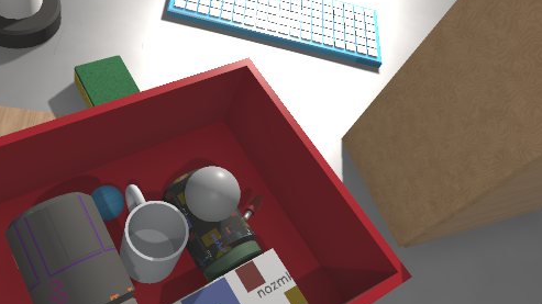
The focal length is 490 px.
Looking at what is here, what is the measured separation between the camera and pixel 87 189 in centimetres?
56.4

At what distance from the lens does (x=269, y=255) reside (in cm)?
52.1

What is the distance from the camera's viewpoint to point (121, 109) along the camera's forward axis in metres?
0.506

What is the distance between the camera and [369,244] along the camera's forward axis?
0.529m

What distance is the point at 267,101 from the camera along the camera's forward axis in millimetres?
582

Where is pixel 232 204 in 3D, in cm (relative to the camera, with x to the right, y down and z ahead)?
(-3.9, 5.2, 48.8)

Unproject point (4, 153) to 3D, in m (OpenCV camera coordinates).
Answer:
(-0.259, 0.002, 0.448)

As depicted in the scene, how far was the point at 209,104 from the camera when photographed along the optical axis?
61.9 centimetres

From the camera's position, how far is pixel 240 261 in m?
0.515

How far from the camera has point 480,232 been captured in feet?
2.399

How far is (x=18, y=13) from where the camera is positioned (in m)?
0.611

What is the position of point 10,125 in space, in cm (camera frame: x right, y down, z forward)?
(-32.5, -3.3, 57.5)
